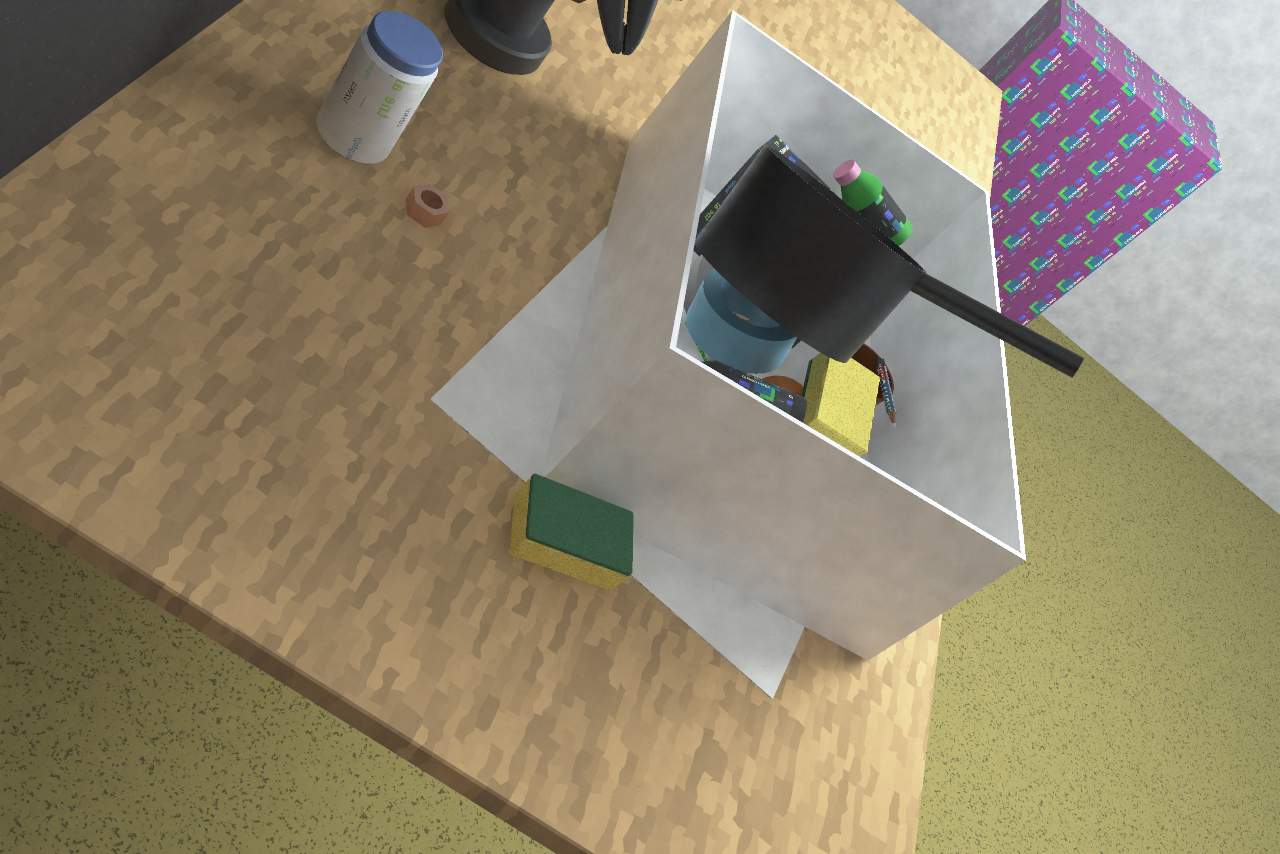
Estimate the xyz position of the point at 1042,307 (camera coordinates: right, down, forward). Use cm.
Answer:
(100.0, -29.7, 310.8)

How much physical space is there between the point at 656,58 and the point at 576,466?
822 millimetres

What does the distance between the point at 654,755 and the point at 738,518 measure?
0.232 meters

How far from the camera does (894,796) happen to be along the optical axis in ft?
3.964

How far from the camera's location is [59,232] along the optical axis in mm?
1030

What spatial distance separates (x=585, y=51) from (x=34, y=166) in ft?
2.607

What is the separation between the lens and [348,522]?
1.031 metres

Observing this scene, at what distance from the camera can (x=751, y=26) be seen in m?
1.457

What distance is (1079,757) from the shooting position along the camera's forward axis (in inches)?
117.27

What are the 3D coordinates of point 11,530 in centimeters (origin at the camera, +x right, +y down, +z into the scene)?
(-92.7, 15.3, 184.4)

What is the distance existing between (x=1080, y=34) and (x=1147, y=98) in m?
0.204

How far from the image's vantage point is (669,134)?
55.80 inches

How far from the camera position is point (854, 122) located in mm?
1526

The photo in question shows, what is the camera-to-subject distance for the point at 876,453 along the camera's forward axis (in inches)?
58.33

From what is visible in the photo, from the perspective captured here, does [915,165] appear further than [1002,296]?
No

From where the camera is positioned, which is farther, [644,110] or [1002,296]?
[1002,296]

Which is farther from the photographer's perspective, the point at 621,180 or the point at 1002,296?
the point at 1002,296

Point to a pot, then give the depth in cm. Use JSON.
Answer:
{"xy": [833, 266], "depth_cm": 113.4}
